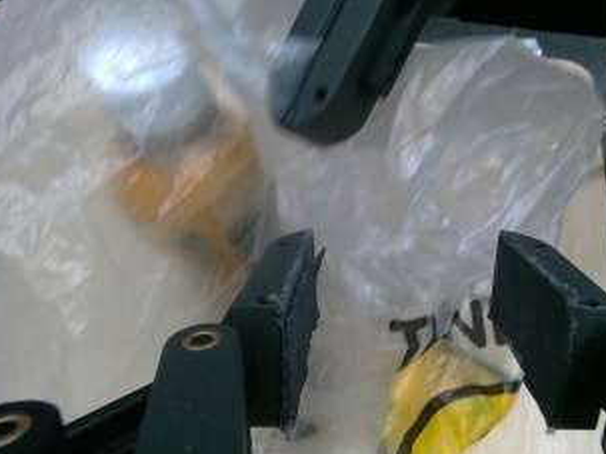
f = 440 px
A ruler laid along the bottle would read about eight centimetres.
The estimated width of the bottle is four centimetres.
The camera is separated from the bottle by fifteen centimetres.
